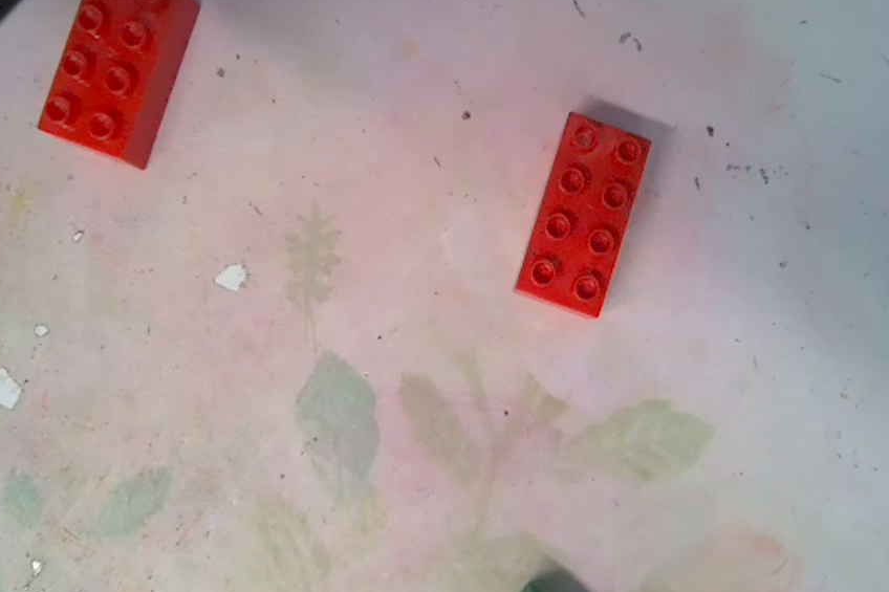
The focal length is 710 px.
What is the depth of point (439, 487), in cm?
27.0
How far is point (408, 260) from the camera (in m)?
0.27
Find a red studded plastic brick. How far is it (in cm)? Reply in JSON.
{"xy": [599, 163], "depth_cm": 25.8}
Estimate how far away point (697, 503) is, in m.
0.27
